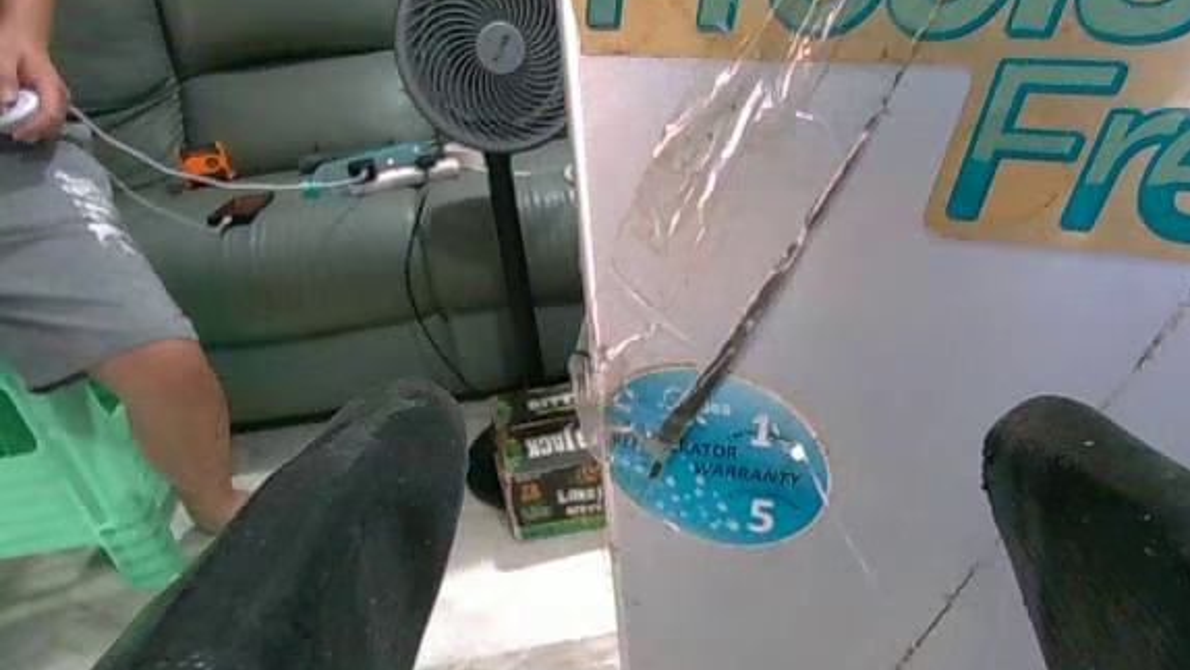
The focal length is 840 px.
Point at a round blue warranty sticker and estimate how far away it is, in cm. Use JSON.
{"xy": [722, 459], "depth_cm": 28.3}
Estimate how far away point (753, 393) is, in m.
0.267
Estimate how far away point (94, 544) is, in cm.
128.9
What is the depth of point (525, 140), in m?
1.081
